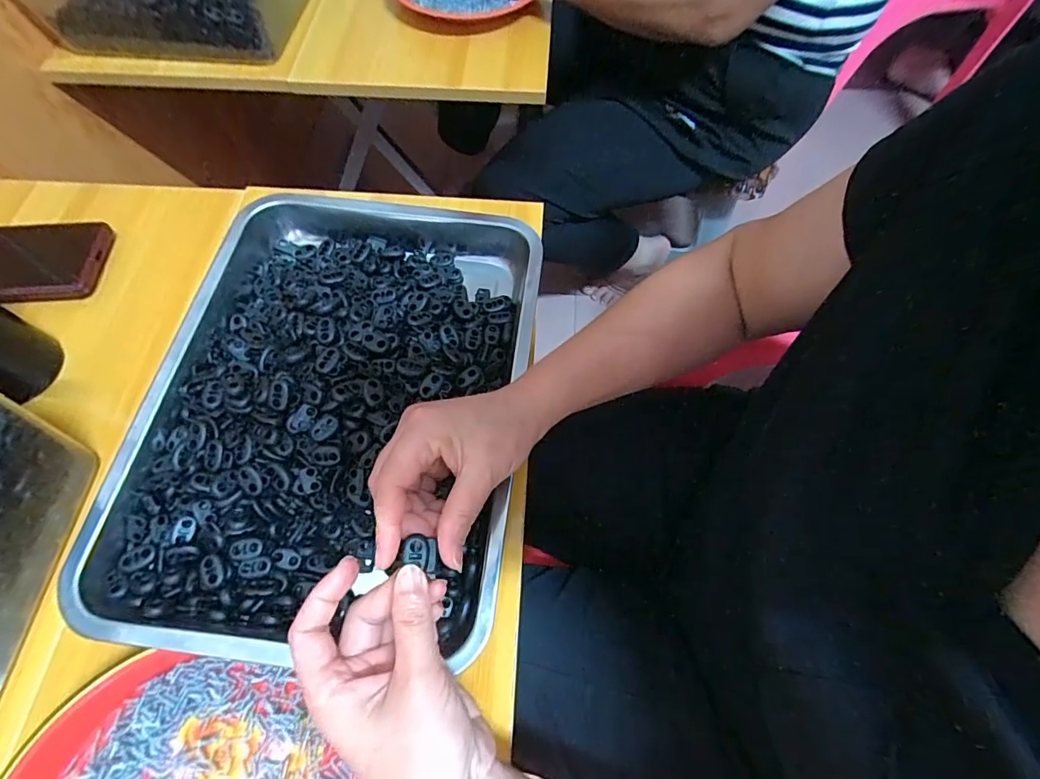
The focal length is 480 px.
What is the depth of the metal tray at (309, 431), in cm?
36.1
